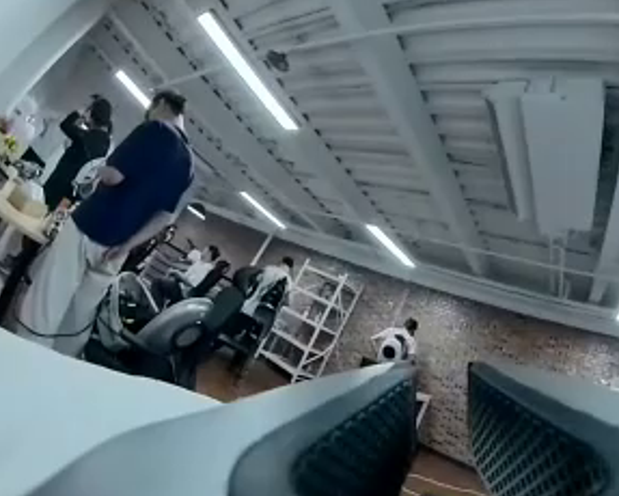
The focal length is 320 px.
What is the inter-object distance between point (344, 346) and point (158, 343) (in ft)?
14.395

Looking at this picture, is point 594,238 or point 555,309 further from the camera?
point 555,309

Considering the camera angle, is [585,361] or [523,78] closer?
[523,78]

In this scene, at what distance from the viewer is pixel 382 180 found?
4.214 meters

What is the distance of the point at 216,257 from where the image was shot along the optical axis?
16.168 feet

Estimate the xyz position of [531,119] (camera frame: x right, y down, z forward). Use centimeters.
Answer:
(131.3, -79.8, 157.1)

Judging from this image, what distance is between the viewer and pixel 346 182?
4.636 m

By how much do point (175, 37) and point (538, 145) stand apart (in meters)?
4.535

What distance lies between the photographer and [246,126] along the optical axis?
5.122 metres

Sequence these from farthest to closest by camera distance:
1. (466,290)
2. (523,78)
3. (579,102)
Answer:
(466,290) → (523,78) → (579,102)

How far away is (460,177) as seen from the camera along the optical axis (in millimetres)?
3129

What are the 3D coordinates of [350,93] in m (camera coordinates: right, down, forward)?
(0.326, -1.497, 3.005)

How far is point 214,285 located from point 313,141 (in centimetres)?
237.5

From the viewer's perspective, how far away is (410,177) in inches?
146.57

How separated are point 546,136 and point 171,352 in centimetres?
246.7

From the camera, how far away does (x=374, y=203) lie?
199.30 inches

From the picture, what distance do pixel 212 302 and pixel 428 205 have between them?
3208 mm

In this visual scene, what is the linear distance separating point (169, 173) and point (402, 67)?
5.711 ft

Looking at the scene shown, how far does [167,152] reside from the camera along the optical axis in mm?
1605

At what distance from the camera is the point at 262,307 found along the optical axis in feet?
14.469

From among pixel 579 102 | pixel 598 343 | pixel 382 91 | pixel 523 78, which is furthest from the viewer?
pixel 598 343

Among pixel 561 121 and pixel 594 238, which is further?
pixel 594 238

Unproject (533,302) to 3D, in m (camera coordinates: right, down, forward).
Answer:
(3.175, 0.916, 3.989)
